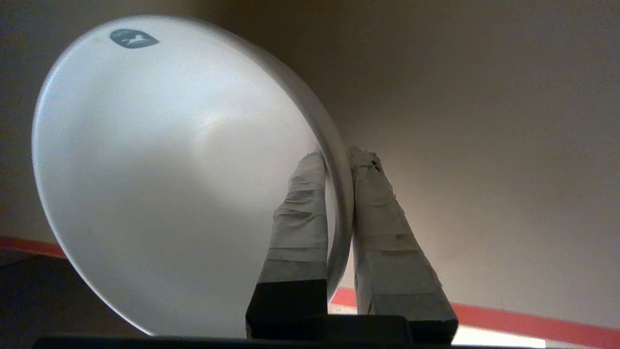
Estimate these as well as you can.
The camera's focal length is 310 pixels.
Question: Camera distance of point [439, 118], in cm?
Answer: 13.3

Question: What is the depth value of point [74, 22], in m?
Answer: 0.190

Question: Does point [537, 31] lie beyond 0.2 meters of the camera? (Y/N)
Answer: N

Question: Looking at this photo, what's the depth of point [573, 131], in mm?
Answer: 117

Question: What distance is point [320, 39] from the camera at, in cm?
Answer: 14.4

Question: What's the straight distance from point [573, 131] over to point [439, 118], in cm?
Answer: 4.9

